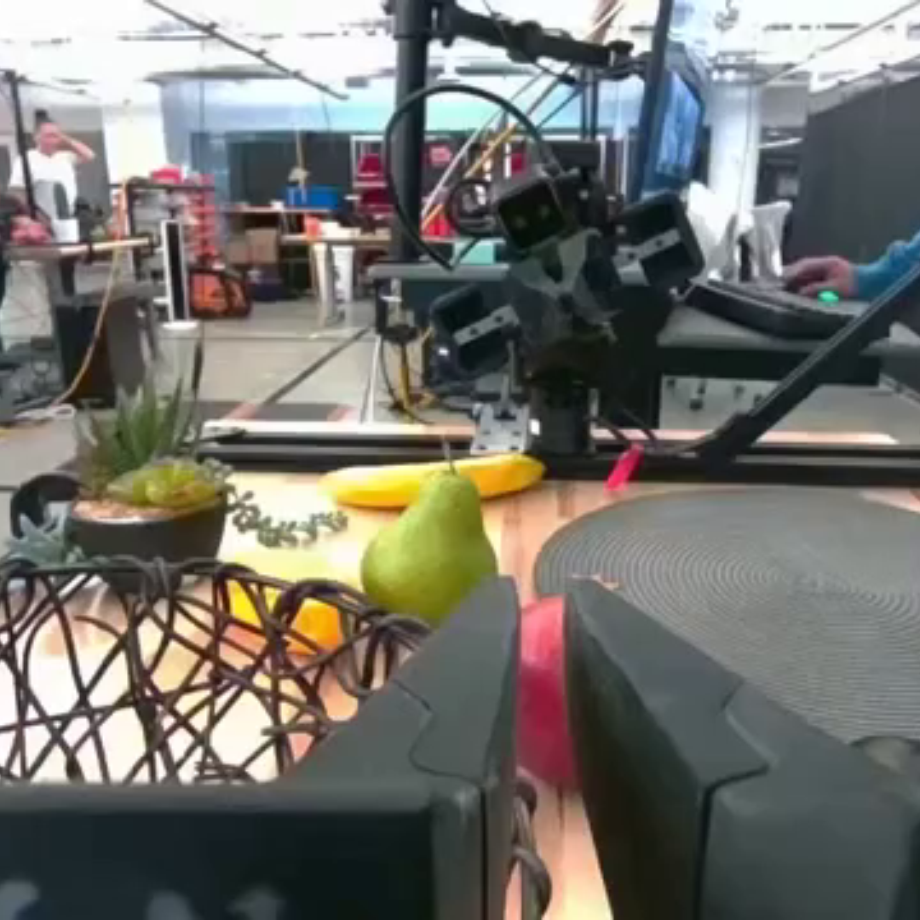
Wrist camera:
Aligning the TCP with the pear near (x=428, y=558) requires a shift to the left.
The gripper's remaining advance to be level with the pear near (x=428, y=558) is 342 mm.
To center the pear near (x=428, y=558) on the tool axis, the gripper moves 34 mm left and 159 mm down.
